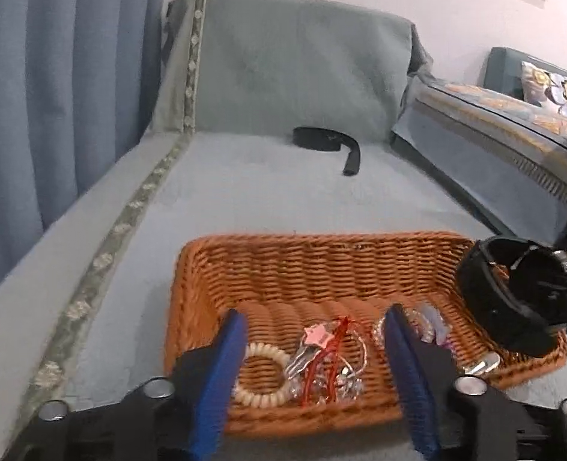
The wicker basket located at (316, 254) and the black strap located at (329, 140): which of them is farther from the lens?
the black strap
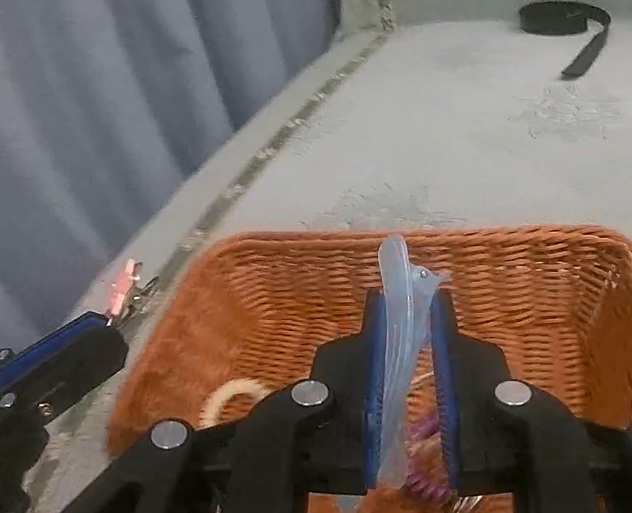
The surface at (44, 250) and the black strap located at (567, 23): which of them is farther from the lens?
the black strap located at (567, 23)
